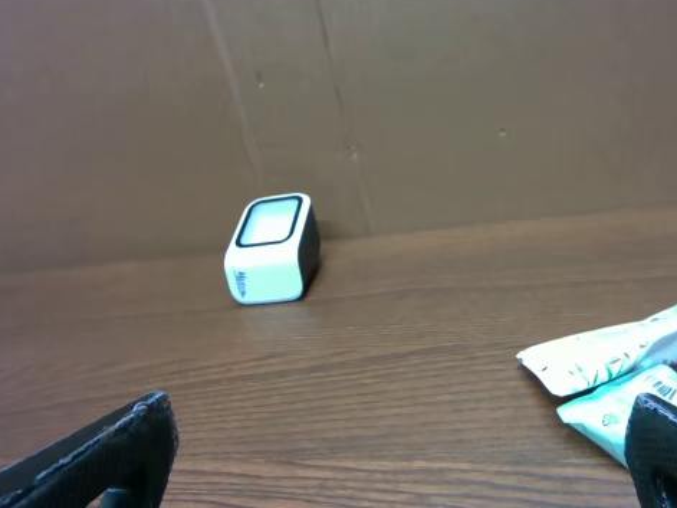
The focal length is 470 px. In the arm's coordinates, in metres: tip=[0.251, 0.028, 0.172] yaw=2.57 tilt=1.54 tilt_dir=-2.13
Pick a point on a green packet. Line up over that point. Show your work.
Green packet: pixel (595, 413)
Where the gripper would land: below the image
Error right in the image ≈ 0.092 m
Error up in the image ≈ 0.143 m
Image right, in the arm's axes = (cos(yaw), sin(yaw)) = (cos(2.57), sin(2.57)) = (-0.841, 0.541)
Image up, in the arm's axes = (-sin(yaw), cos(yaw)) = (-0.541, -0.841)
Move = error right × image right + error up × image up = 0.092 × (-0.841, 0.541) + 0.143 × (-0.541, -0.841) = (-0.155, -0.070) m
Goal = tip + move = (0.251, 0.028) + (-0.155, -0.070) = (0.096, -0.042) m
Distance to move = √((-0.155)² + (-0.070)²) = 0.170 m
Lined up before the move (within 0.02 m)? 0.170 ≥ 0.02, so no
